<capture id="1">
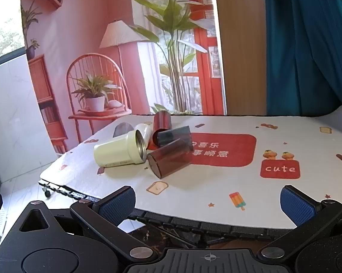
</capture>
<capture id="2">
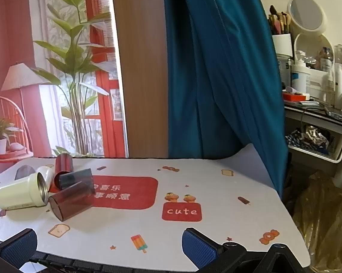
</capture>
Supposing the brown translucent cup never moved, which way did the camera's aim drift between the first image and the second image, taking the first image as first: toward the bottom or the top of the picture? The top.
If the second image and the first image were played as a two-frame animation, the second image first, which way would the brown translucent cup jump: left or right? Right.
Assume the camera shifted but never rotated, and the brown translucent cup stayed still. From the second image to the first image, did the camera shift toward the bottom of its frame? Yes.
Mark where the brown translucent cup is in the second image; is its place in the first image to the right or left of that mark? Right.
